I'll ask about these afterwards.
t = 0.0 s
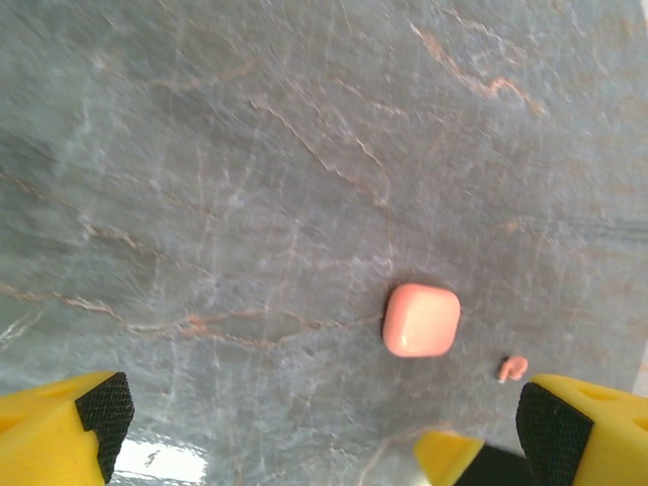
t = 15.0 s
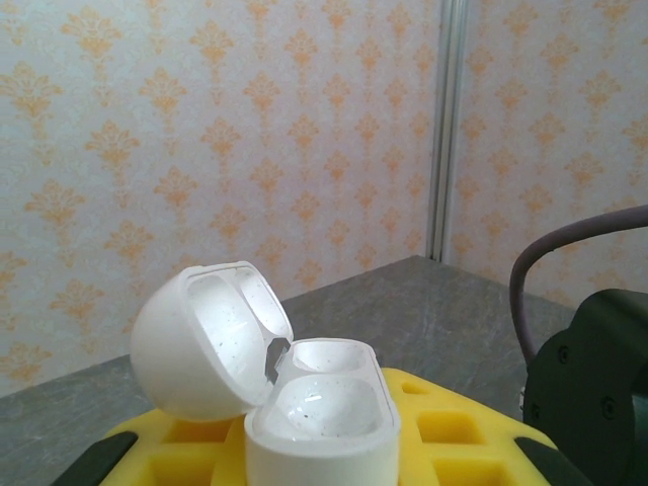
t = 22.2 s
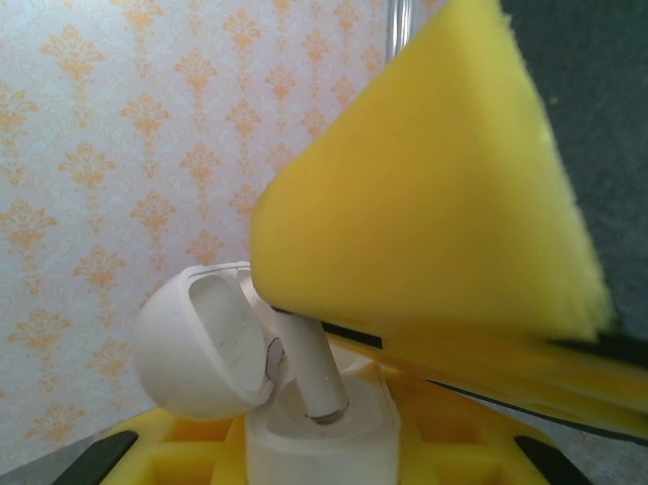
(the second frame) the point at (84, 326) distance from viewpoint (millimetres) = 515
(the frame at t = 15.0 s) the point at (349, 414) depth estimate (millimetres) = 61
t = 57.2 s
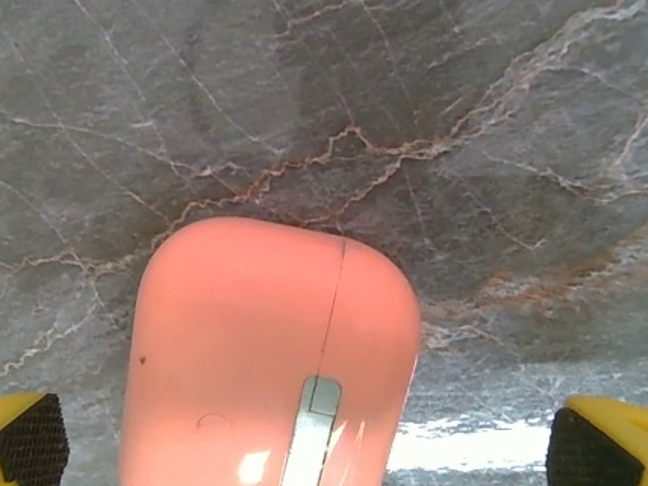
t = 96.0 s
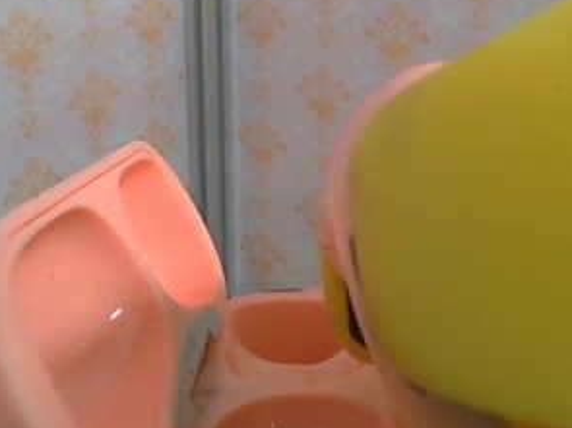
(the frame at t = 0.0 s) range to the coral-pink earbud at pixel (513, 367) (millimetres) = 351
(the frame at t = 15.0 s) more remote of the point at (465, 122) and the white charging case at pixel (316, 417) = point at (465, 122)
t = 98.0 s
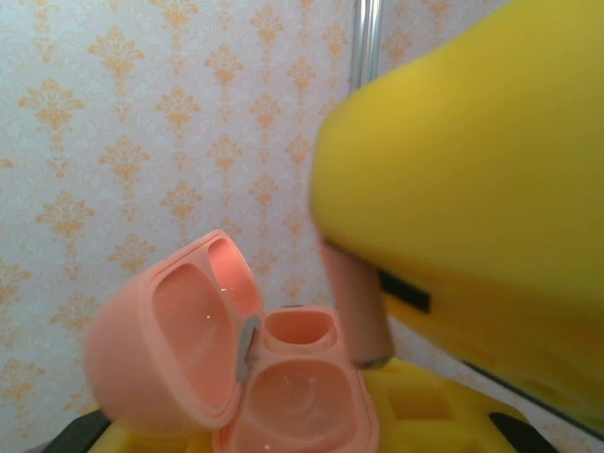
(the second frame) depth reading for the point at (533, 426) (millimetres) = 150
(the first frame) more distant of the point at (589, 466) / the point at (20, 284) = point at (20, 284)
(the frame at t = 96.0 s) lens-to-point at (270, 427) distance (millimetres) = 73
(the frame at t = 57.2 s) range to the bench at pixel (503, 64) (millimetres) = 92
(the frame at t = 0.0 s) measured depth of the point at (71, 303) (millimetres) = 142
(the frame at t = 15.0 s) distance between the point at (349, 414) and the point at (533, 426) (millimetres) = 126
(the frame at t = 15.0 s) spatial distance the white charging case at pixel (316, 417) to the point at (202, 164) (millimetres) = 543
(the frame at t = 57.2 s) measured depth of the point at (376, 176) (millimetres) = 99
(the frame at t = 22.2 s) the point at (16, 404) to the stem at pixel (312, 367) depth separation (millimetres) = 392
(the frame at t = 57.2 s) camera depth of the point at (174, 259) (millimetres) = 87
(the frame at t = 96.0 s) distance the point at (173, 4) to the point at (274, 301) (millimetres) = 668
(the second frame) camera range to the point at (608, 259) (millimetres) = 653
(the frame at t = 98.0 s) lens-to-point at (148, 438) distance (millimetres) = 64
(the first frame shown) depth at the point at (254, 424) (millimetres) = 198
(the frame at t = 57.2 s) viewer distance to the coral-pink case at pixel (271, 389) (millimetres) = 89
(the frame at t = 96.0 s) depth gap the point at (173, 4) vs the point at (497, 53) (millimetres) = 681
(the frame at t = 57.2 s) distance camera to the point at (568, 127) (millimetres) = 94
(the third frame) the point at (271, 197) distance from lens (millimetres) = 52
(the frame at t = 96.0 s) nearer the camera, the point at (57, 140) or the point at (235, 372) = point at (235, 372)
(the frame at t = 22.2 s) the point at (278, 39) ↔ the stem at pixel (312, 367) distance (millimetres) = 639
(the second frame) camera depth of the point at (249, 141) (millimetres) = 595
